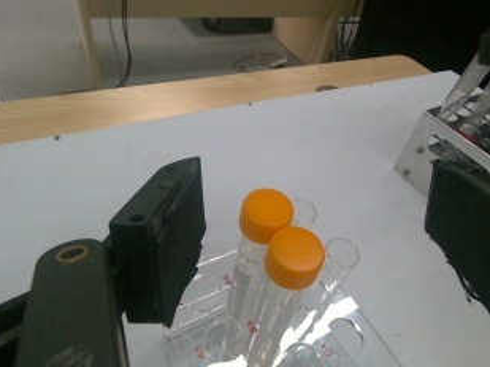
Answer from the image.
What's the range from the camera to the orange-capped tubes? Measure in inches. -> Roughly 4.7 in
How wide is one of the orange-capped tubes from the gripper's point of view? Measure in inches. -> Roughly 0.8 in
